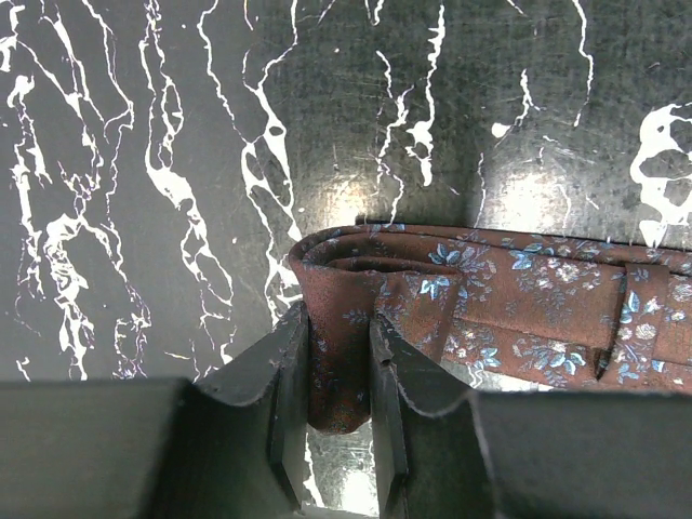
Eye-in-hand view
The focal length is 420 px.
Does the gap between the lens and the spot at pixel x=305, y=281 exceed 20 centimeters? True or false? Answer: False
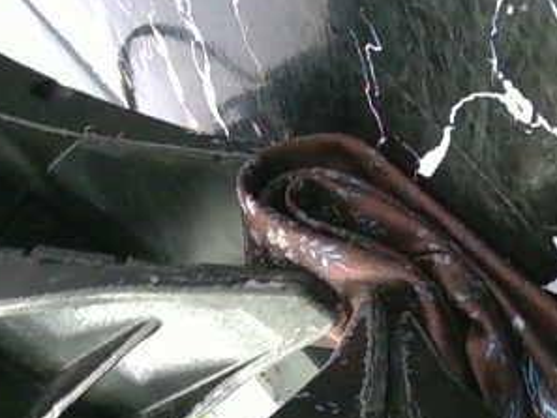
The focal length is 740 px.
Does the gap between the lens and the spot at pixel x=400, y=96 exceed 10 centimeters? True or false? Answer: True
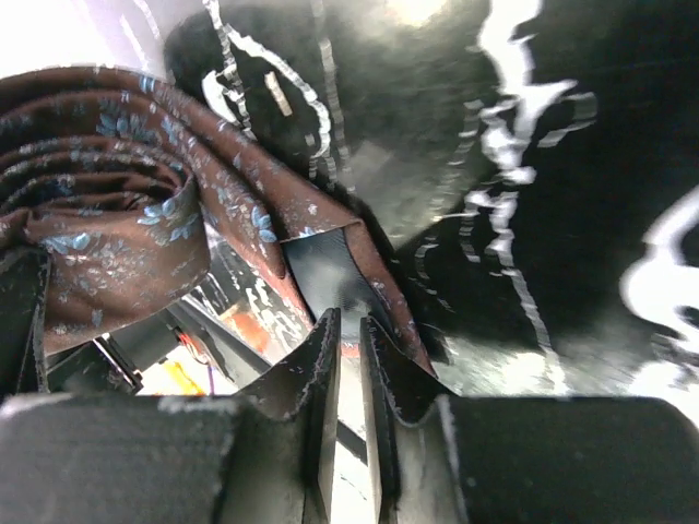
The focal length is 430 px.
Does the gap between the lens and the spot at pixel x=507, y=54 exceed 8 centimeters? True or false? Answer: False
